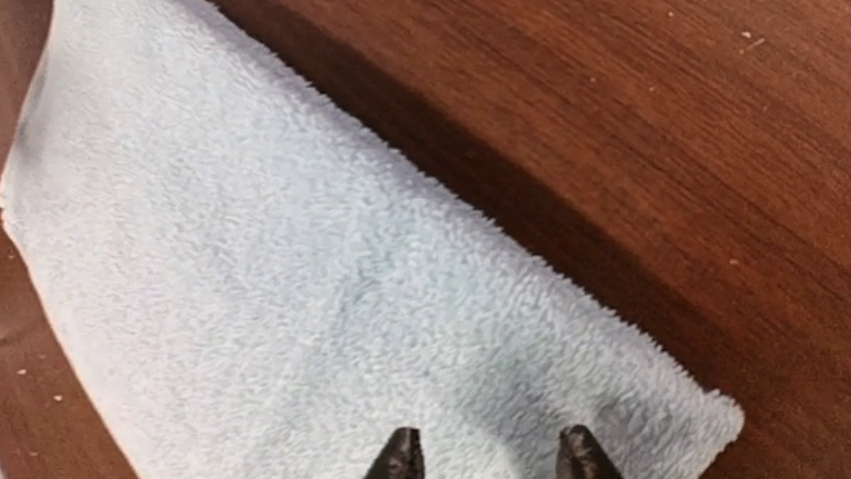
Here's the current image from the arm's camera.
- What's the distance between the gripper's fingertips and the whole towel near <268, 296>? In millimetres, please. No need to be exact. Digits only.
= 70
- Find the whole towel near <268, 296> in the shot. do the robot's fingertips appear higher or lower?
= lower
